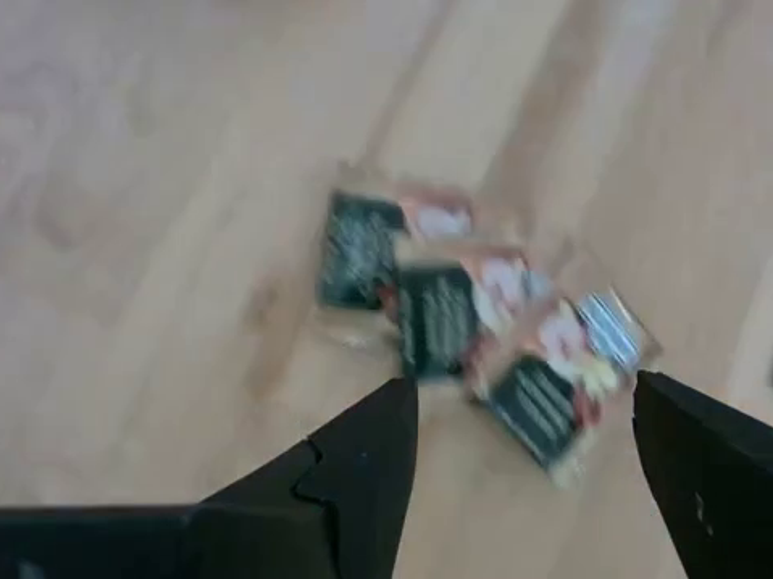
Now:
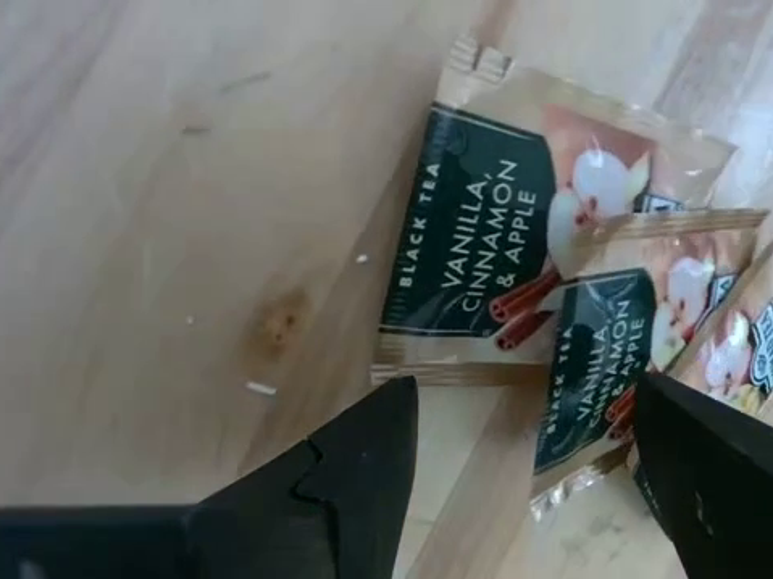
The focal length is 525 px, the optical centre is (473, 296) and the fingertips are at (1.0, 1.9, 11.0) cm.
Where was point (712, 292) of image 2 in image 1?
[530, 285]
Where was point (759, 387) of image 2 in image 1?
[606, 358]
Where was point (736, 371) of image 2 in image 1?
[572, 341]
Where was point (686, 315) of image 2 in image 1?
[507, 296]
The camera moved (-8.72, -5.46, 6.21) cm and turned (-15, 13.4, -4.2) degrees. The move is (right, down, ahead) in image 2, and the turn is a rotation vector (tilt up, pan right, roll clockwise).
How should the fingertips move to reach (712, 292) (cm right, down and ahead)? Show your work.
In image 1: (530, 285)
Lens distortion: small
Without the rotation = (530, 285) rotated by (15, -13.4, 4.2) degrees = (412, 143)
Parallax in x = 412 - 712 = -300 px
Pixels from centre = 412 - 473 = -61 px
Depth = (focal length * move right - pixels from centre * move ahead) / parallax = (525 * (-8.72) - (-61) * 6.21) / (-300) = (-4578 - (-378.81)) / (-300) = -4199.19 / (-300) = 14.0 cm
Right of the camera = (x - centre x) * depth / focal length = (712 - 473) * 14.0 / 525 = 6.4 cm
Down from the camera = (y - centre y) * depth / focal length = (292 - 296) * 14.0 / 525 = -0.1 cm
From the fingertips = (right, down, depth) - fingertips = (6.4, -0.1, 14.0) - (1.0, 1.9, 11.0) = (5.4, -2.0, 3.0) cm
Between the fingers? no
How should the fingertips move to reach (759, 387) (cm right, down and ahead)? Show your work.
In image 1: (606, 358)
Lens distortion: small
Without the rotation = (606, 358) rotated by (15, -13.4, 4.2) degrees = (480, 224)
Parallax in x = 480 - 759 = -279 px
Pixels from centre = 480 - 473 = 7 px
Depth = (focal length * move right - pixels from centre * move ahead) / parallax = (525 * (-8.72) - 7 * 6.21) / (-279) = (-4578 - 43.47) / (-279) = -4621.47 / (-279) = 16.6 cm
Right of the camera = (x - centre x) * depth / focal length = (759 - 473) * 16.6 / 525 = 9.0 cm
Down from the camera = (y - centre y) * depth / focal length = (387 - 296) * 16.6 / 525 = 2.9 cm
From the fingertips = (right, down, depth) - fingertips = (9.0, 2.9, 16.6) - (1.0, 1.9, 11.0) = (8.0, 1.0, 5.6) cm
Between the fingers? no
